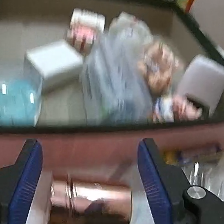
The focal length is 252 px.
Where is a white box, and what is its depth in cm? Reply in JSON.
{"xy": [55, 63], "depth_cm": 24.5}
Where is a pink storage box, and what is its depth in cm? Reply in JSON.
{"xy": [94, 148], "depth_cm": 17.9}
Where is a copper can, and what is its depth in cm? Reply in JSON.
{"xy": [89, 210], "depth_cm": 13.3}
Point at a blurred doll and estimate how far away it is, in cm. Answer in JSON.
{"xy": [159, 66], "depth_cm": 26.7}
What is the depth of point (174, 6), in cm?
37.4
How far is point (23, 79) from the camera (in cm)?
24.4
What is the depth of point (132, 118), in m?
0.186
